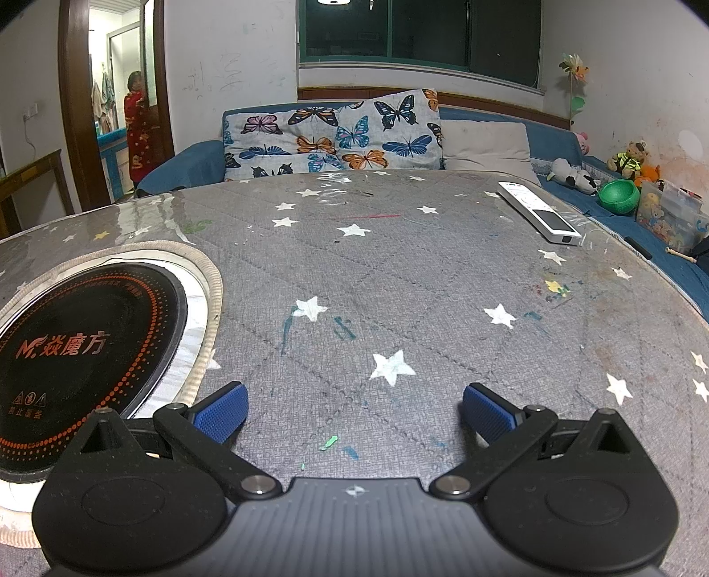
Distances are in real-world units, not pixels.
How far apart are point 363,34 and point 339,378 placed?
2769 millimetres

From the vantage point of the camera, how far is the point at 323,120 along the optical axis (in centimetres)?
155.1

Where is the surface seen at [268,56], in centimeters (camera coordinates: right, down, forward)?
(-48.7, -133.8, 150.9)

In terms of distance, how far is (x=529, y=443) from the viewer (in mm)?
64

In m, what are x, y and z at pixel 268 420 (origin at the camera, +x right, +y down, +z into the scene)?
(-0.040, 0.061, 0.142)

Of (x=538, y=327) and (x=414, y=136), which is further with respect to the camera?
(x=414, y=136)

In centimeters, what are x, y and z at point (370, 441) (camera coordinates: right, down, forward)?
(0.7, 6.7, 13.3)

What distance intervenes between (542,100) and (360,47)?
166.7cm

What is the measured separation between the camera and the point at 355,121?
157.1 cm

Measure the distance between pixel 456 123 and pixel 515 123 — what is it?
1.340ft

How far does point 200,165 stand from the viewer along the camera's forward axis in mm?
1251

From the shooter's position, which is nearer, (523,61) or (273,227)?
(273,227)

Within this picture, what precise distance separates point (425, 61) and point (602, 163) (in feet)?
5.16

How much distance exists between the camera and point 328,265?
0.26 metres

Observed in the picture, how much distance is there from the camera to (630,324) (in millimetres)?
194

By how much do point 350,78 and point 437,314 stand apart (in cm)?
249.5

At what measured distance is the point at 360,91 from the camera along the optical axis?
1.95 meters

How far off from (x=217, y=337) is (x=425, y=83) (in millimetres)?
2665

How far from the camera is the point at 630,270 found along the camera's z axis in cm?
26.8

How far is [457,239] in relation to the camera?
296 millimetres

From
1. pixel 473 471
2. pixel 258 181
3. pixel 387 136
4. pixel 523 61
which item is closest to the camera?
pixel 473 471

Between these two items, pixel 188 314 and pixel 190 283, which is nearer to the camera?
pixel 188 314

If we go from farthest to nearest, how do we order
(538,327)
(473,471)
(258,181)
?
(258,181) > (538,327) > (473,471)
